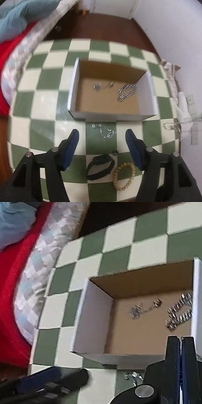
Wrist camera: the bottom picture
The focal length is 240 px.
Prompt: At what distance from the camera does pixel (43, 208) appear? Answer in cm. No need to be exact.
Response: ~76 centimetres

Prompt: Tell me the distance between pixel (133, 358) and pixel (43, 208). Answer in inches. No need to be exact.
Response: ~26 inches

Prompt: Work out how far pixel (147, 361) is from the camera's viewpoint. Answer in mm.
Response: ~291 millimetres

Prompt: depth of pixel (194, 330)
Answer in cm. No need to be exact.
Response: ~23 centimetres

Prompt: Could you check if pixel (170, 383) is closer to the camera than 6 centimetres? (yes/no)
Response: No

